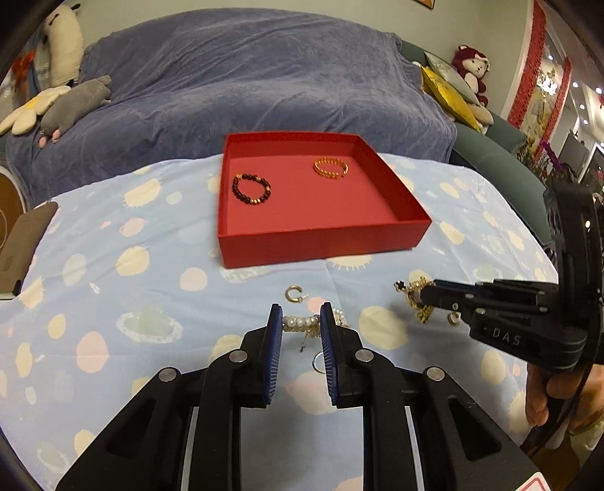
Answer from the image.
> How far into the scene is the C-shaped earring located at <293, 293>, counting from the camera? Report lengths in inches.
About 8.9 in
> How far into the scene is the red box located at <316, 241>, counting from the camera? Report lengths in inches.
About 9.1 in
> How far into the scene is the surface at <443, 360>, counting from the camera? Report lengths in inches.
About 7.6 in
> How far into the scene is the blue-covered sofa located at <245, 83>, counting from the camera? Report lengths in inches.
About 31.0 in
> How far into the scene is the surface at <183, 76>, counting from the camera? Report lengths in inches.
About 29.7 in
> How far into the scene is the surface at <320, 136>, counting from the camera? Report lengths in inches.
About 14.9 in
